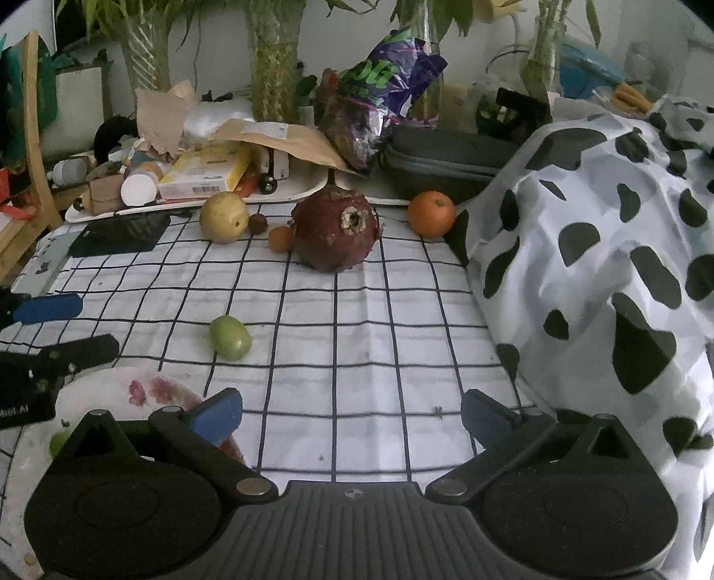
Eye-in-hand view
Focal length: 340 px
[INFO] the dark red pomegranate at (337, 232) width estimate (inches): 3.0
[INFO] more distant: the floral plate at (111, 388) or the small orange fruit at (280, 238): small orange fruit
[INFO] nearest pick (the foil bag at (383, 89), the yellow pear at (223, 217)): yellow pear
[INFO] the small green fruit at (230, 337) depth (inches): 8.9
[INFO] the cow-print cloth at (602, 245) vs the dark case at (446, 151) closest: cow-print cloth
